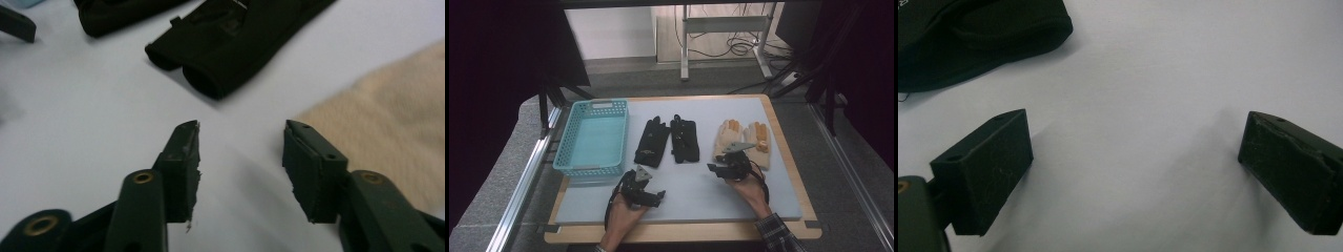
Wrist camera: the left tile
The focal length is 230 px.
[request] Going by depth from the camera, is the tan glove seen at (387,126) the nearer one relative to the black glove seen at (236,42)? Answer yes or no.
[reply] yes
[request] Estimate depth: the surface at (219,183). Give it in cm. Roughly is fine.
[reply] 13 centimetres
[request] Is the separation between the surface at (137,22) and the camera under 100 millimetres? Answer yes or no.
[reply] no
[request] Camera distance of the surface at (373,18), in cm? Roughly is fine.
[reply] 21 centimetres
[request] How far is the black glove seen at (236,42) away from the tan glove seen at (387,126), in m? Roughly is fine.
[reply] 0.11 metres
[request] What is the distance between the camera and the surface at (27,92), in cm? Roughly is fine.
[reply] 18 centimetres
